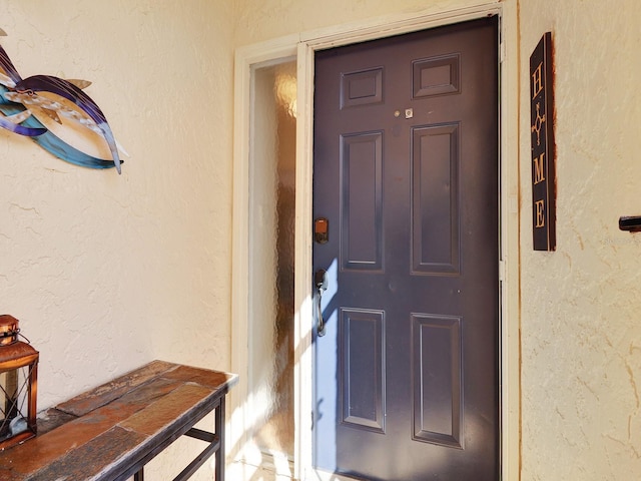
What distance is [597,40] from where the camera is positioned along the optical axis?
65 centimetres

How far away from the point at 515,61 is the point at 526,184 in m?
0.52

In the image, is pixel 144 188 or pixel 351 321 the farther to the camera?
pixel 351 321

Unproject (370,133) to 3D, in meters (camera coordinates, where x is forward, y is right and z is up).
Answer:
(1.49, 0.24, 0.51)

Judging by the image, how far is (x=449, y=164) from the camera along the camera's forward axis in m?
1.38

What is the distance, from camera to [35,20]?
0.83 metres

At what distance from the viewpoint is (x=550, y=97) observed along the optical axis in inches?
35.8

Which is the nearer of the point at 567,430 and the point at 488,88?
the point at 567,430

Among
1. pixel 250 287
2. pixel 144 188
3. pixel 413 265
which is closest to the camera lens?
pixel 144 188

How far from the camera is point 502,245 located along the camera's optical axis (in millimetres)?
1285

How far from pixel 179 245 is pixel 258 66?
1.07 metres

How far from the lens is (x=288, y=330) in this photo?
5.37 ft

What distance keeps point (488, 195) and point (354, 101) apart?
0.76m

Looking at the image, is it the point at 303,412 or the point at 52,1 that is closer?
the point at 52,1

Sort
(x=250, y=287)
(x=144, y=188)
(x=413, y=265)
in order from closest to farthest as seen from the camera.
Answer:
(x=144, y=188)
(x=413, y=265)
(x=250, y=287)

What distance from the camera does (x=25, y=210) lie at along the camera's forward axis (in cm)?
82

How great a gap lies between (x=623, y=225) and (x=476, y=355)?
39.4 inches

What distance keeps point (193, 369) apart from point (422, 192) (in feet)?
3.88

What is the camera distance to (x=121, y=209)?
1.07m

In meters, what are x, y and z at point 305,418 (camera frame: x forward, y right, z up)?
(1.54, -0.07, -0.88)

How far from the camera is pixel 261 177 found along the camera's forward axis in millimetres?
1698

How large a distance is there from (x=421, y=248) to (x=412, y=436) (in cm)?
86

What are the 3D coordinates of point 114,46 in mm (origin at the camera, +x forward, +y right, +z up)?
(1041, -689, 649)
